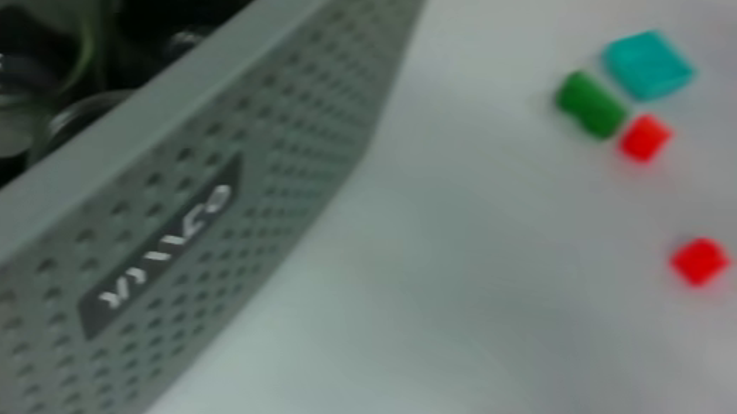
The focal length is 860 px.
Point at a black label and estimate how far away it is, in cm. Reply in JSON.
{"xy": [103, 305], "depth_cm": 20.1}
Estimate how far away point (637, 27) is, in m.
0.45
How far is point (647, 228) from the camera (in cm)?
37.7
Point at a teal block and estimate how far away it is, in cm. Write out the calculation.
Position in the image: (644, 62)
Edge pixels: (623, 40), (672, 92)
Size in pixels = √((672 - 623)² + (92 - 40)²) = 71 px
Physical size ≈ 3.5 cm
Distance from the camera = focal length · physical size / size in pixels = 860 · 3.5 / 71 = 42.4 cm
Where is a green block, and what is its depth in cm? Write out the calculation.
Position in the image: (582, 95)
Edge pixels: (564, 82), (618, 129)
Size in pixels = √((618 - 564)² + (129 - 82)²) = 72 px
Physical size ≈ 3.2 cm
Distance from the camera = focal length · physical size / size in pixels = 860 · 3.2 / 72 = 38.2 cm
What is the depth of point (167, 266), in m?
0.22
